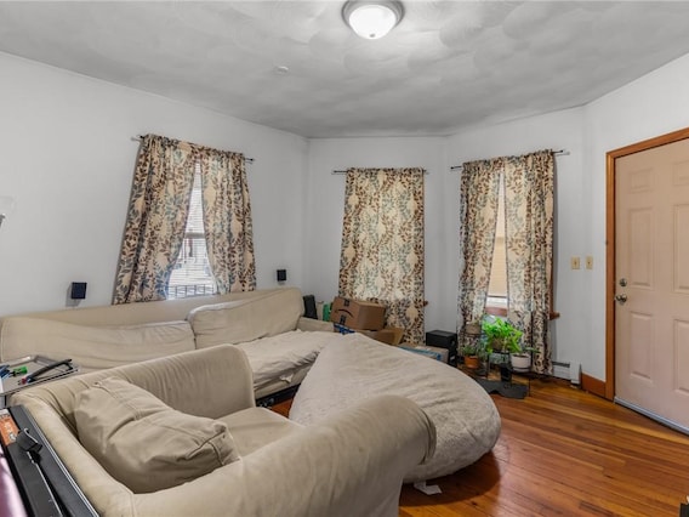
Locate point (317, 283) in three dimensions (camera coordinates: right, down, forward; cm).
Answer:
(-33, 31, 454)

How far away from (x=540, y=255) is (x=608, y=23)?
6.63 ft

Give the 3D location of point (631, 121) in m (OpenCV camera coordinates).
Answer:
(2.34, -1.11, 2.87)

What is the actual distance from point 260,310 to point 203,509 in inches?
109

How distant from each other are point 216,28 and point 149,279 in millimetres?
2034

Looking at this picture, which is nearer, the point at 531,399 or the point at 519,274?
the point at 531,399

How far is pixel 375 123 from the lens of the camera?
3.90 metres

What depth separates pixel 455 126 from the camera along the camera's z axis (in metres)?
4.00

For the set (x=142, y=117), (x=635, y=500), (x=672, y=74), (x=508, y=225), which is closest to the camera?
(x=635, y=500)

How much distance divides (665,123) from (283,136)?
11.6 feet

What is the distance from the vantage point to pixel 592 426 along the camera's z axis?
2.60 m

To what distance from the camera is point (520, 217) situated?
3711 mm

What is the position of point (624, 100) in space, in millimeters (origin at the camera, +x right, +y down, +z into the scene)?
(2312, -1308, 2913)

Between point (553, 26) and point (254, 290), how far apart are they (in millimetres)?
3305

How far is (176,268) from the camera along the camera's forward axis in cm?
347

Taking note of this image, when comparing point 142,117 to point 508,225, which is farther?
point 508,225

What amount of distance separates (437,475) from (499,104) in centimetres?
312

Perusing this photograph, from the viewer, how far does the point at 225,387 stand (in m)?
1.96

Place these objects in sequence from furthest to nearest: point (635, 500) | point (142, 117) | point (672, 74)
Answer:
point (142, 117)
point (672, 74)
point (635, 500)

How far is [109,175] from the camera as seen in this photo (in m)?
3.02

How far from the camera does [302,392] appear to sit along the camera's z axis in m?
2.51

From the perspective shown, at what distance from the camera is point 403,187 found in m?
4.27

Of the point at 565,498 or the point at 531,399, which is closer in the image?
the point at 565,498
